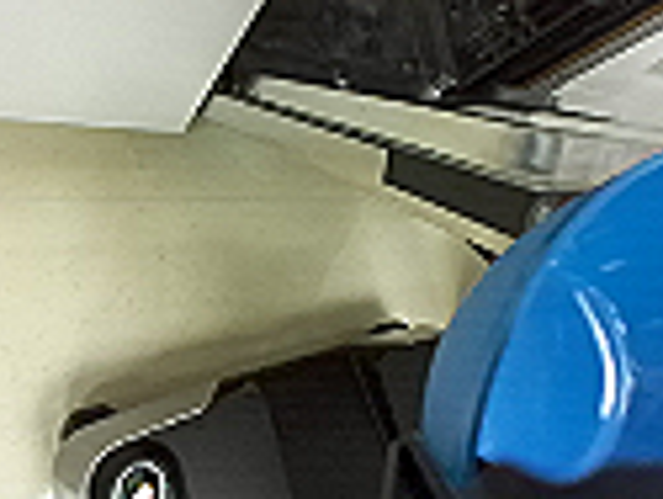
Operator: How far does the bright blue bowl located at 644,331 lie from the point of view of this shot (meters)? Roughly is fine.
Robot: The depth of the bright blue bowl located at 644,331 is 0.19 m.
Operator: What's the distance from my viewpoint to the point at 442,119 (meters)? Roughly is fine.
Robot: Looking through the camera, the point at 442,119 is about 0.37 m away.
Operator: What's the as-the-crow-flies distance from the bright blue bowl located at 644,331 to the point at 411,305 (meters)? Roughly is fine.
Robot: In the real scene, the bright blue bowl located at 644,331 and the point at 411,305 are separated by 0.99 m, point to point.
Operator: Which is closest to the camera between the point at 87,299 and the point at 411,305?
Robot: Comparing the point at 87,299 with the point at 411,305, the nearer to the camera is the point at 87,299.
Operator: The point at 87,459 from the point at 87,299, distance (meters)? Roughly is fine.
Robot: From the point at 87,459 to the point at 87,299 it is 0.34 m.
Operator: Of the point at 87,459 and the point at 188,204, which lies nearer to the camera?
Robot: Checking the point at 87,459 against the point at 188,204, the one with less depth is the point at 87,459.
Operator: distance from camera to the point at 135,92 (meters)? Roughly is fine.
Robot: Along the camera's viewing axis, the point at 135,92 is 0.72 m out.
